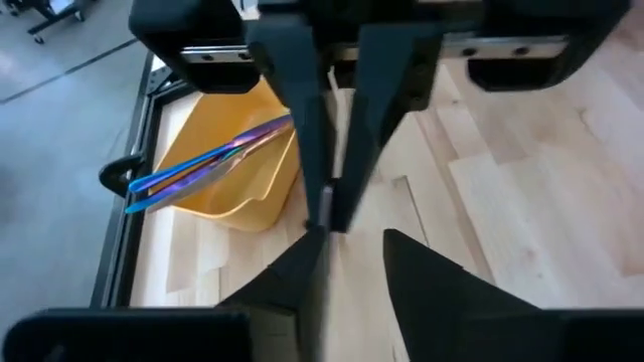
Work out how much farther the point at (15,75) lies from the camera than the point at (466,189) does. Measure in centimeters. 292.6 centimeters.
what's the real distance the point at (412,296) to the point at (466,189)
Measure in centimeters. 28.5 centimeters.
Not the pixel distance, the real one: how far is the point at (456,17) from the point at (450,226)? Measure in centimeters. 23.5 centimeters.
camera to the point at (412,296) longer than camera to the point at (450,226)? No.
